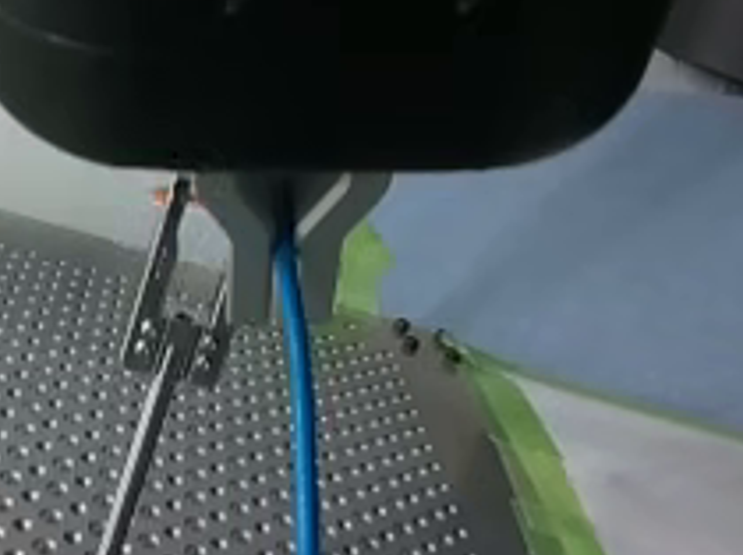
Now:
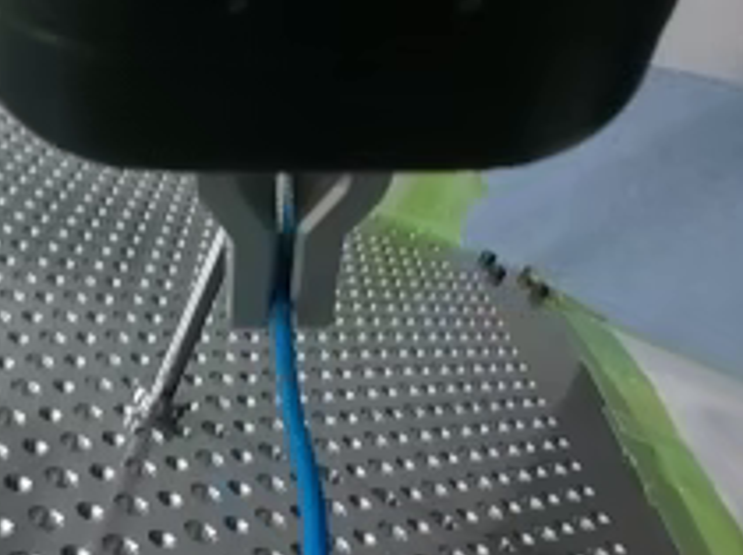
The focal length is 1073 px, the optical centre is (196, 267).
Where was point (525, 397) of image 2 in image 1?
[435, 508]
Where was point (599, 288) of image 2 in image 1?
[516, 319]
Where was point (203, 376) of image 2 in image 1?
out of view
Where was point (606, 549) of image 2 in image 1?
out of view
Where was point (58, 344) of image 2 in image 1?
out of view
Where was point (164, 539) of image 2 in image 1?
out of view
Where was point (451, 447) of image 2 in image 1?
out of view
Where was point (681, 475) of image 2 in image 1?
out of view
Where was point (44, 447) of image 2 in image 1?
out of view
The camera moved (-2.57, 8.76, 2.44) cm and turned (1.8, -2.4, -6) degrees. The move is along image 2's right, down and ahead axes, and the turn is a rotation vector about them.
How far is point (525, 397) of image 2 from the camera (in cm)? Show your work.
In image 1: (435, 508)
Lens distortion: small
Corrected for the turn = (435, 508) rotated by (-1.8, 2.4, 6) degrees = (456, 573)
Parallax in y = 573 − 397 = 176 px
Pixels from centre = 573 − 267 = 306 px
Depth = (focal length × move down − pixels from centre × move ahead) ÷ parallax = (1073 × 8.76 − 306 × 2.44) ÷ 176 = (9399.48 − 746.64) ÷ 176 = 8652.84 ÷ 176 = 49.2 cm
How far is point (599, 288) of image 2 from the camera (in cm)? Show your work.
In image 1: (516, 319)
Lens distortion: small
Corrected for the turn = (516, 319) rotated by (-1.8, 2.4, 6) degrees = (557, 390)
Parallax in y = 390 − 288 = 102 px
Pixels from centre = 390 − 267 = 123 px
Depth = (focal length × move down − pixels from centre × move ahead) ÷ parallax = (1073 × 8.76 − 123 × 2.44) ÷ 102 = (9399.48 − 300.12) ÷ 102 = 9099.36 ÷ 102 = 89.2 cm
